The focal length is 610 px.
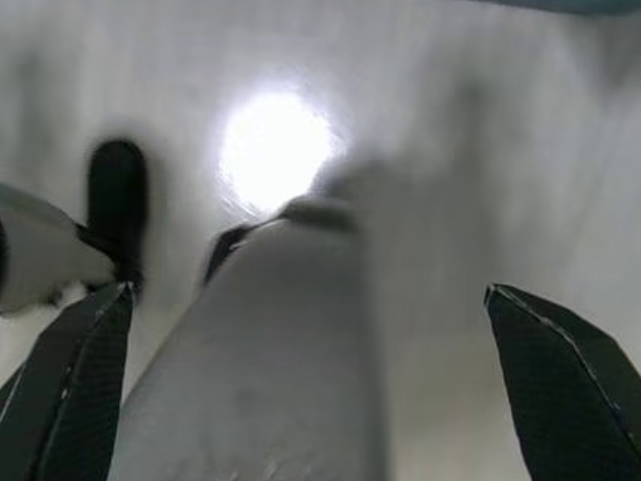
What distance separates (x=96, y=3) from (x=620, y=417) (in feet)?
2.146

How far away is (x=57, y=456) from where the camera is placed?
0.070m

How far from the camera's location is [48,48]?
2.023 feet

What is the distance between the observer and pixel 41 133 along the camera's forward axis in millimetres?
630

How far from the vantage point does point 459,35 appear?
1.979 ft

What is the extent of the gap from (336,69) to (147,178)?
0.755 feet

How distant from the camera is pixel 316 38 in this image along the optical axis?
1.991ft

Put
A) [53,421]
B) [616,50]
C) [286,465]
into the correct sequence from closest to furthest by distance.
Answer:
[53,421]
[286,465]
[616,50]

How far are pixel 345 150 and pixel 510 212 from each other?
0.586 ft

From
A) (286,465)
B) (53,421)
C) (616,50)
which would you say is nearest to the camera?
(53,421)

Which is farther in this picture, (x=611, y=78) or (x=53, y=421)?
(x=611, y=78)

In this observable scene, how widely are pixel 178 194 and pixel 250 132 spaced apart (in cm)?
10.3

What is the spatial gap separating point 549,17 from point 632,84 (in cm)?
10.5

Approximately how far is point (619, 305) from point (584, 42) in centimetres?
26.4

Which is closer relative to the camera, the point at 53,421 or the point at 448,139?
the point at 53,421

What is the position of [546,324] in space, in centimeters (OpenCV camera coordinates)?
(3.5, 1.3, 9.7)

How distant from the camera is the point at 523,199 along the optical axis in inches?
24.76

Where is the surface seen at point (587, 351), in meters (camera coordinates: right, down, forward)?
(0.037, 0.016, 0.088)

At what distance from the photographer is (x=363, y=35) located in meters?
0.606

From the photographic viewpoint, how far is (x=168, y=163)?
0.631 metres

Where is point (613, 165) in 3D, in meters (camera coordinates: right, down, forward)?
(0.287, -0.075, 0.622)

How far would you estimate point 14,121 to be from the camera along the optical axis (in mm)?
629

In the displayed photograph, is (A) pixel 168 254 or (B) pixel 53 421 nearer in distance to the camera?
(B) pixel 53 421
